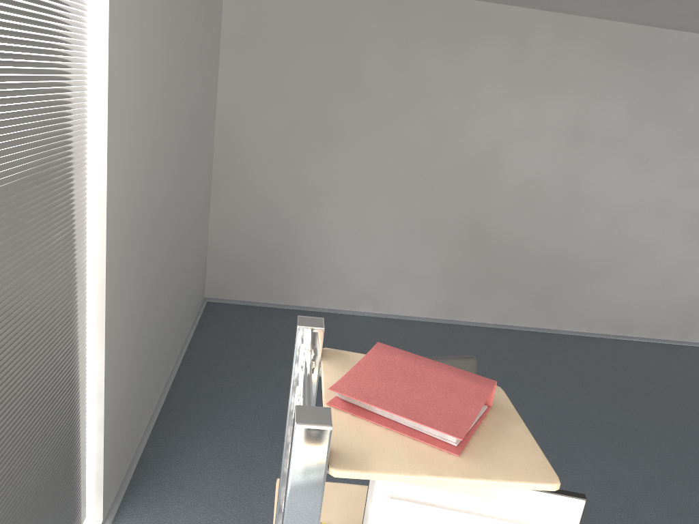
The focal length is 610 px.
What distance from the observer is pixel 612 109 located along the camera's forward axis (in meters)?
5.59

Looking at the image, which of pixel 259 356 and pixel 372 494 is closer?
pixel 372 494

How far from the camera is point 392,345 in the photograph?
17.7ft

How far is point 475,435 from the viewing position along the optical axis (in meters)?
1.34

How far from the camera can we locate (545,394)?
15.9 feet

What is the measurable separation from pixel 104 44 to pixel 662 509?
3.84 metres

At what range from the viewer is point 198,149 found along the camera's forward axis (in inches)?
182

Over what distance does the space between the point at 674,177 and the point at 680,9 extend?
73.6 inches

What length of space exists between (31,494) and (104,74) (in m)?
1.55

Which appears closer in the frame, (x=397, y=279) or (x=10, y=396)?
(x=10, y=396)

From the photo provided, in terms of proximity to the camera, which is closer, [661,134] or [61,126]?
[61,126]

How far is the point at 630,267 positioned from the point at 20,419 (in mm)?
5665

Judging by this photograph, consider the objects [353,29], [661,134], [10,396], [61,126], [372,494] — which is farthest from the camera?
[661,134]

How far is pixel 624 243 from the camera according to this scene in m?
5.99

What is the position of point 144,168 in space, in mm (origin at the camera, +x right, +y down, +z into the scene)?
(-1016, -465, 3000)

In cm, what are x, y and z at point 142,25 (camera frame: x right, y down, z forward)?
(-93, -106, 271)

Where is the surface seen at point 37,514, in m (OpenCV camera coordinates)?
(-1.14, 0.93, 2.21)

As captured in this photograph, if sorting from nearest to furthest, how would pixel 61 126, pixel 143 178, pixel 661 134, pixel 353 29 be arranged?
pixel 61 126 → pixel 143 178 → pixel 353 29 → pixel 661 134

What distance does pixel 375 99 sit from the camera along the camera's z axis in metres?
5.41

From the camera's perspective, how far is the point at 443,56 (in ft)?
17.5

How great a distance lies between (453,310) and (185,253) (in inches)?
111

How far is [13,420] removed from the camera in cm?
194

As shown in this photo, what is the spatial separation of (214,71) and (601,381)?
4.20 metres
